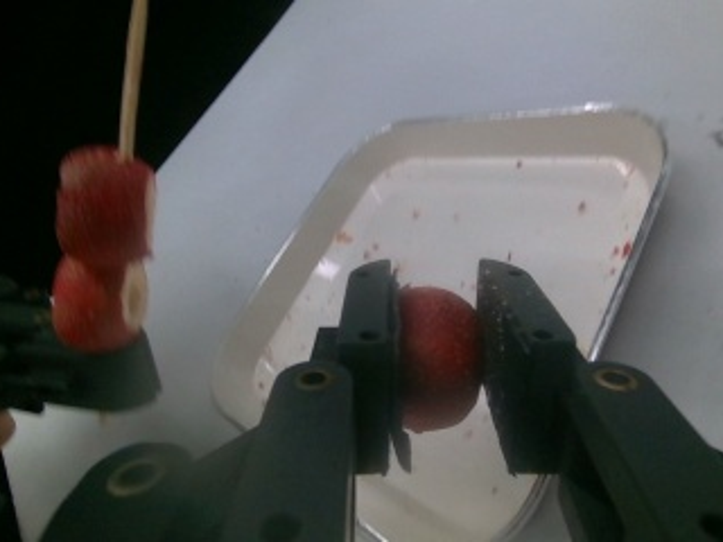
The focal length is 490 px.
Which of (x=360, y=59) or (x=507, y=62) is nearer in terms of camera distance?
(x=507, y=62)

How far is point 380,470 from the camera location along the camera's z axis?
8.1cm

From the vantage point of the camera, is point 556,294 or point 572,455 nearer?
point 572,455

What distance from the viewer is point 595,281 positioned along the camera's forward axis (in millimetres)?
143

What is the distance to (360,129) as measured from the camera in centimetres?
29.0

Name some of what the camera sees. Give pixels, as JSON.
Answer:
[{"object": "white tray", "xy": [636, 213]}, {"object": "skewer", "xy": [136, 68]}]

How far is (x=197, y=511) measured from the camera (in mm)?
57

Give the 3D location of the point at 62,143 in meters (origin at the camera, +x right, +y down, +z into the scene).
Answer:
(-0.546, -0.234, 0.926)

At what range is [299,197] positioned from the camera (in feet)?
0.947

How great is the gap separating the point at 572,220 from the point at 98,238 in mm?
141

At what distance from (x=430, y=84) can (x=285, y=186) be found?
0.346 ft

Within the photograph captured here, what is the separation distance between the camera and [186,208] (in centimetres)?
38.6

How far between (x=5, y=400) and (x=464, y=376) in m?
0.147

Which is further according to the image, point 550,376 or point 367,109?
point 367,109

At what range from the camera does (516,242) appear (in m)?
0.169

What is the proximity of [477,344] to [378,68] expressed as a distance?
270mm

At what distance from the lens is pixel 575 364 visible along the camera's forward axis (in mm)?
73

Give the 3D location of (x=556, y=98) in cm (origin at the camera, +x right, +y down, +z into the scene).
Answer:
(8.3, -7.3, 20.3)
